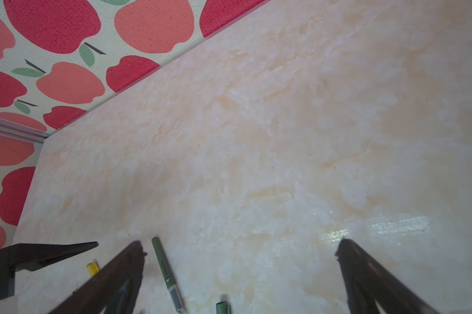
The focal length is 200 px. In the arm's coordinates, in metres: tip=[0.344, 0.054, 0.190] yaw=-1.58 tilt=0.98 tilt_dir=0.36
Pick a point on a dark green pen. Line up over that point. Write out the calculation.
Dark green pen: pixel (164, 266)
Where the gripper would land: (310, 239)
Gap right in the image ~ -0.224 m
Gap up in the image ~ -0.037 m
Image right, in the arm's axes = (cos(yaw), sin(yaw)) = (cos(-1.58), sin(-1.58)) = (-0.009, -1.000)
Image up, in the arm's axes = (-sin(yaw), cos(yaw)) = (1.000, -0.009)
Move = gap right * image right + gap up * image up = -0.224 * (-0.009, -1.000) + (-0.037) * (1.000, -0.009) = (-0.035, 0.224) m
Target = tip + move = (0.344, 0.054) + (-0.035, 0.224) = (0.309, 0.278) m
Distance to move = sqrt((-0.035)**2 + 0.224**2) = 0.227 m
Lined up already (within 0.02 m)? 0.227 >= 0.02, so no
